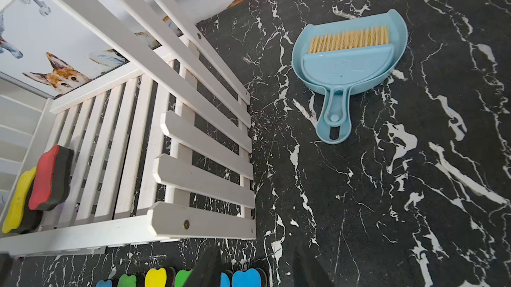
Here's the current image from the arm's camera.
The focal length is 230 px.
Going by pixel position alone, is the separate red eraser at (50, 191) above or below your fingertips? Above.
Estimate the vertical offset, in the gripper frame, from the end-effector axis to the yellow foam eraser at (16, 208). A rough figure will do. Down by 12 centimetres.
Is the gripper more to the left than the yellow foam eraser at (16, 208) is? No.
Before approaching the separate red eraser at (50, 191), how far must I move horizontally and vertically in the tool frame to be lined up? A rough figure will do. Left by 24 centimetres, down by 9 centimetres.
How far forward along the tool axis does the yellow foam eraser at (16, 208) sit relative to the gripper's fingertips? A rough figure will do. 14 centimetres.
